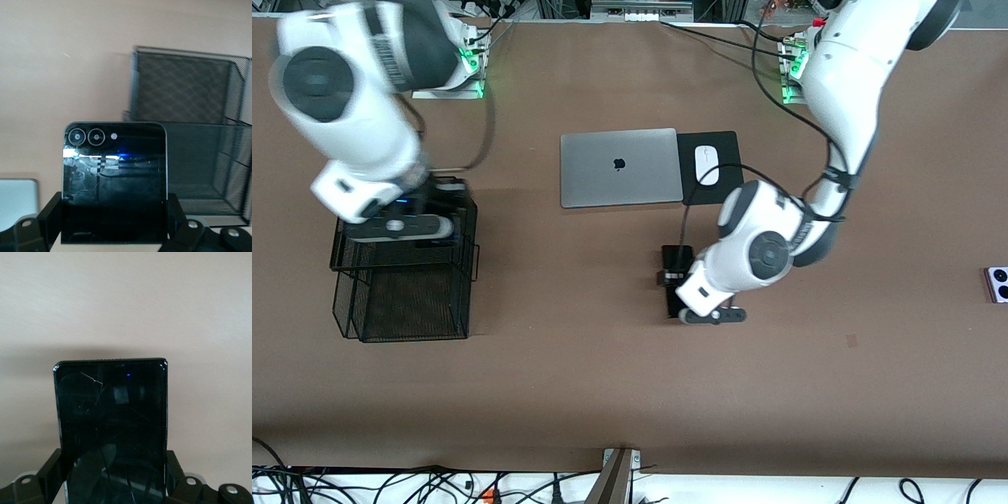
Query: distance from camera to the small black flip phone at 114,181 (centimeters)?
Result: Roughly 14.5 centimeters
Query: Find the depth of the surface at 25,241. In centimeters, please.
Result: Roughly 9.7 centimeters
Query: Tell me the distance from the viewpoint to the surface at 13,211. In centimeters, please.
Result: Roughly 50.1 centimeters
